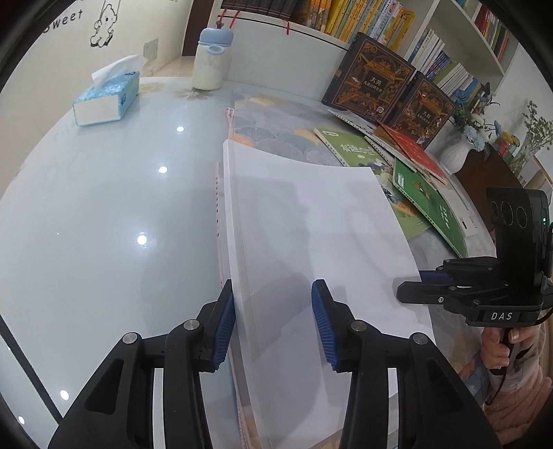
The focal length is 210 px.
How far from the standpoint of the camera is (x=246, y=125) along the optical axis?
0.915 ft

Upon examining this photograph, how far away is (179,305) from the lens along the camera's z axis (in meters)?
0.132

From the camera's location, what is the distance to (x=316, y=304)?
0.104 metres

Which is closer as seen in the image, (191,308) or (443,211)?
(191,308)

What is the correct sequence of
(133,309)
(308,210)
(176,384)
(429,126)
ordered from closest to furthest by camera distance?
(176,384) < (133,309) < (308,210) < (429,126)

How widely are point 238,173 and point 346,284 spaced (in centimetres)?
11.5

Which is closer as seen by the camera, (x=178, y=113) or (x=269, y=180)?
(x=269, y=180)

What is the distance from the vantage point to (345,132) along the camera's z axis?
386mm

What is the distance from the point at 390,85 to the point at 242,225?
595 mm

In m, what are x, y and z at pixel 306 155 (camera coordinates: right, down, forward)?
(0.043, -0.100, 0.271)

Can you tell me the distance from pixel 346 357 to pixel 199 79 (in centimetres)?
46.7

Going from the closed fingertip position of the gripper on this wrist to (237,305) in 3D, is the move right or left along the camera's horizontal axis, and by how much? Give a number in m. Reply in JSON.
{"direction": "left", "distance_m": 0.019}

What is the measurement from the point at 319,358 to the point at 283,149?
24.0cm

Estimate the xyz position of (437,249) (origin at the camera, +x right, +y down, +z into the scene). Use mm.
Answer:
(254, 29, 261)

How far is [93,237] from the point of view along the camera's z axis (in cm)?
13.5

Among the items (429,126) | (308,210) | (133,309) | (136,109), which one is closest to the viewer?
(133,309)

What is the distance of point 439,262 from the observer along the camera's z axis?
24.4 cm

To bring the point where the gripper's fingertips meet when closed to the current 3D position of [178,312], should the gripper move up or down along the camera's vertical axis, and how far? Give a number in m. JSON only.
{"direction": "down", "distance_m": 0.022}

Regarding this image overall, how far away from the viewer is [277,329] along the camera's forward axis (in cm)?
11.0

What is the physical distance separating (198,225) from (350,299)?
0.136 metres

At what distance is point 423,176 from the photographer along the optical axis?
375 mm

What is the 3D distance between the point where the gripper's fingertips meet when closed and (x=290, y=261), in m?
0.018

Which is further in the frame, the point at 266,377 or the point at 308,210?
the point at 308,210

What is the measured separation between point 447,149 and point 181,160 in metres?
0.881

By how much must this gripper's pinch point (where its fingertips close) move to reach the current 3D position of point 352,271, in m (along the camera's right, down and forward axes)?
(0.059, -0.004, 0.020)

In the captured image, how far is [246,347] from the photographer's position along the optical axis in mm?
100

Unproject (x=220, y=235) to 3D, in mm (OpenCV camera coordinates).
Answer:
(-45, 4, 171)
